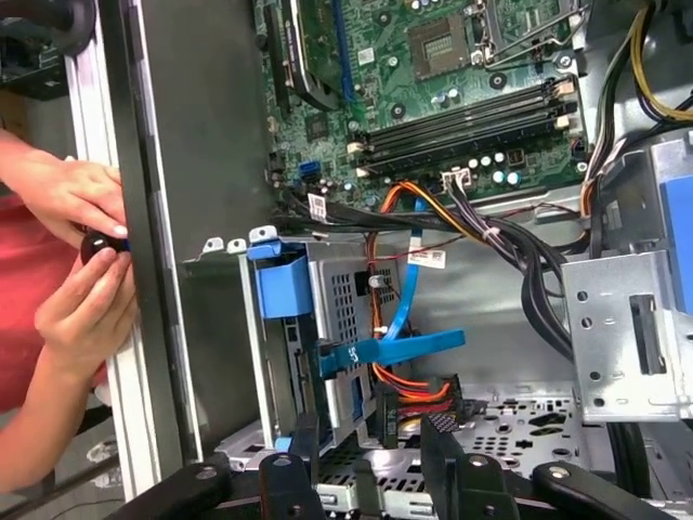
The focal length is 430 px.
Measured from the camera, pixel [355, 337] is 0.263 m away.
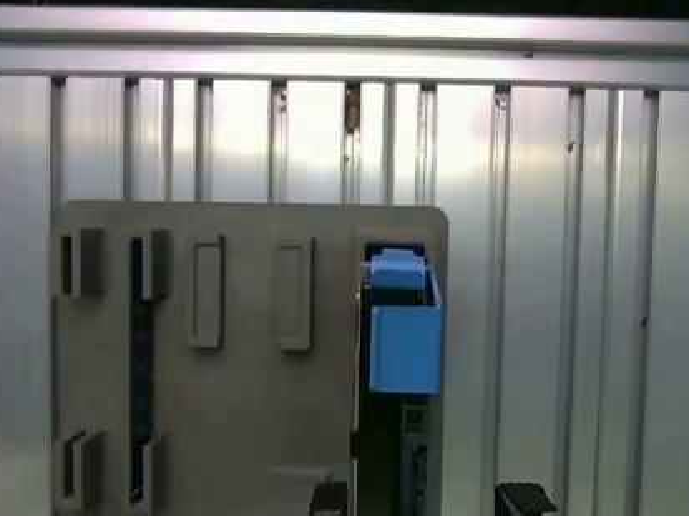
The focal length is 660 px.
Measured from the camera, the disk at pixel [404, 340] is 0.197 m away.
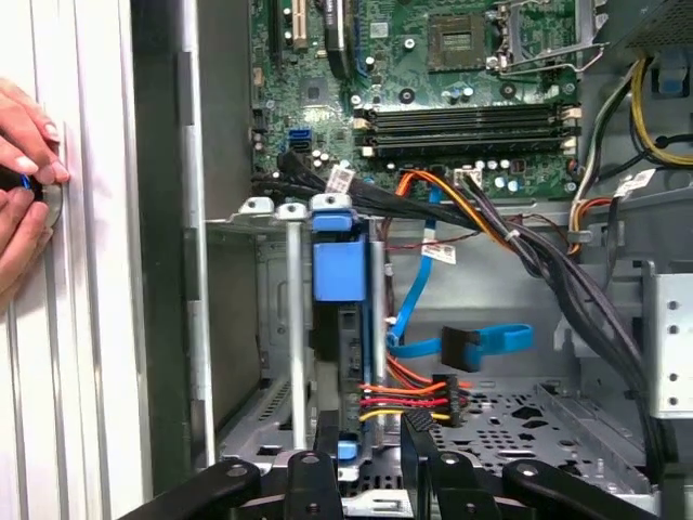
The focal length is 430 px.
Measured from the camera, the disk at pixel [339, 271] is 0.193 m away.
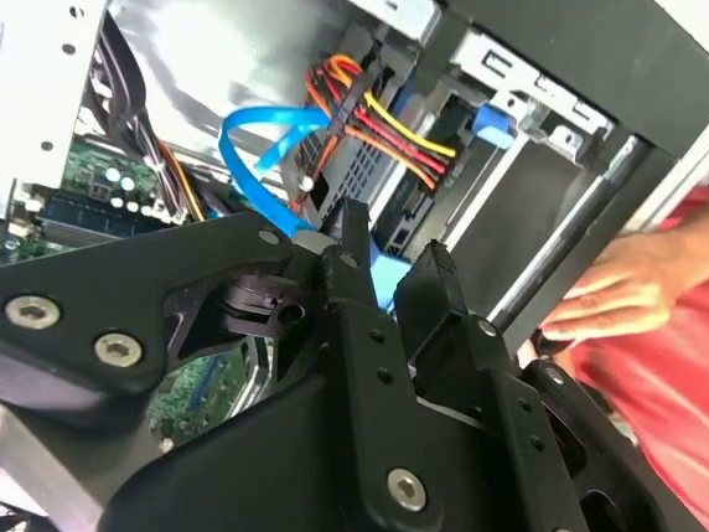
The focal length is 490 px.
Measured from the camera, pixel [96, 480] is 0.061 m away.
